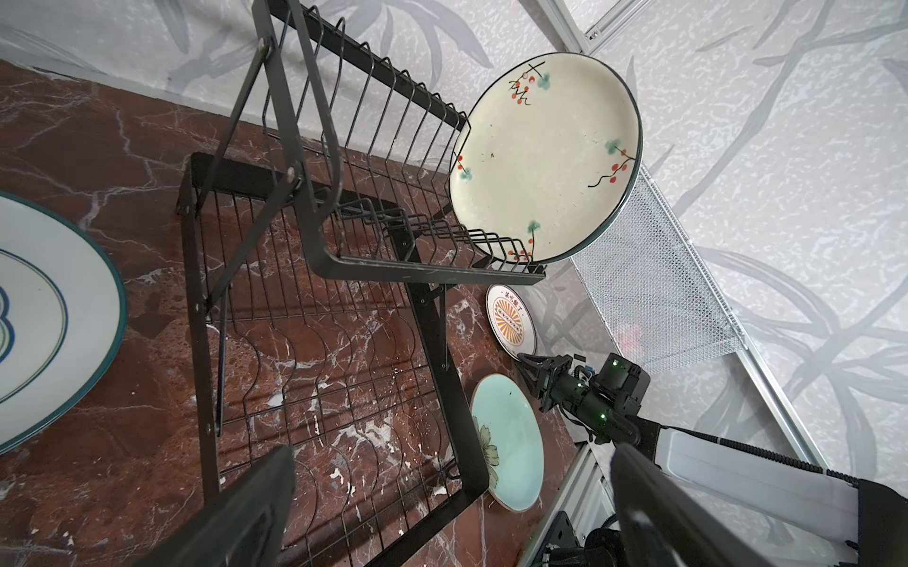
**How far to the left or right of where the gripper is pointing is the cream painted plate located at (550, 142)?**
Looks like 0.101 m to the right.

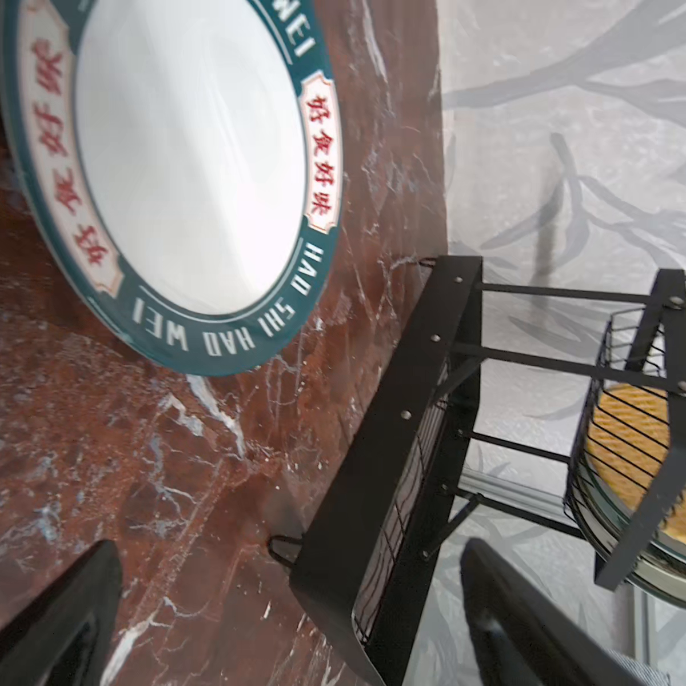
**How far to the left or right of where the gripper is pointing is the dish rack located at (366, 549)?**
Looks like 0.054 m to the right.

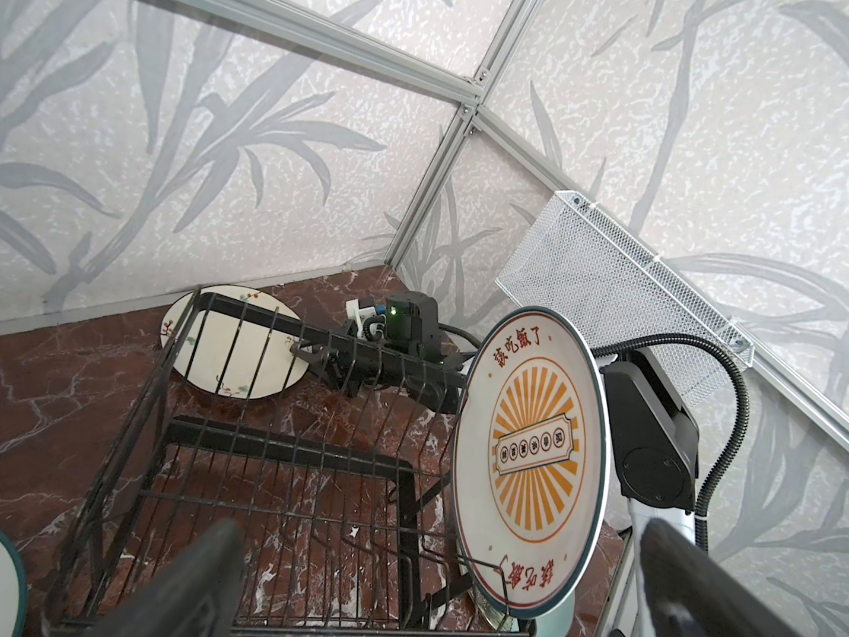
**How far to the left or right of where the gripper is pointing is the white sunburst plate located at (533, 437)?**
Looks like 0.070 m to the right.

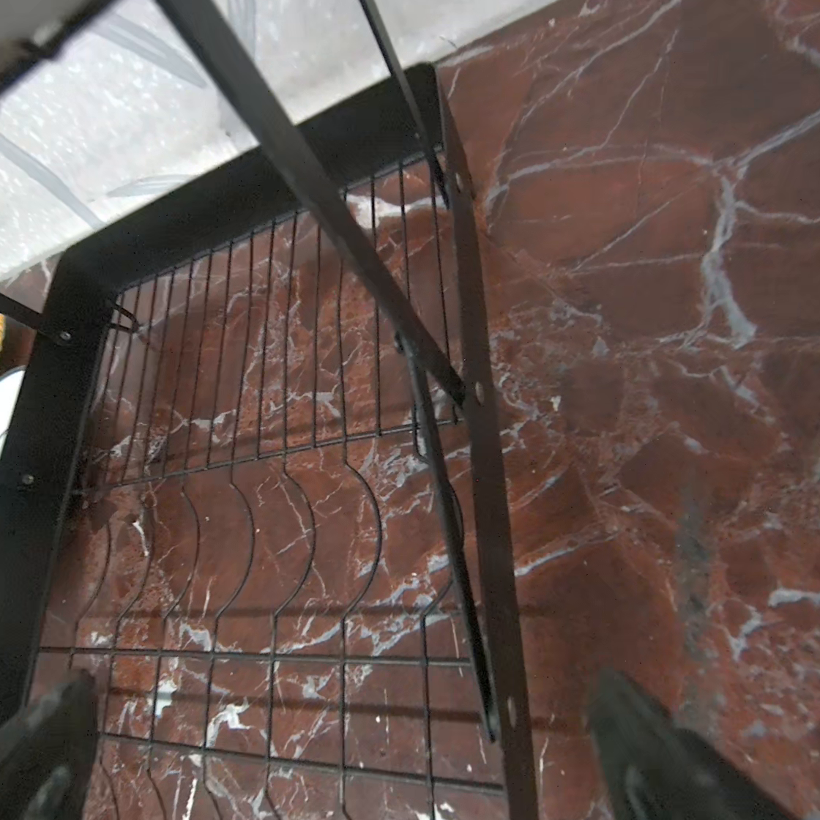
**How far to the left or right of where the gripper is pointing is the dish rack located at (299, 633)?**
Looks like 0.021 m to the left.

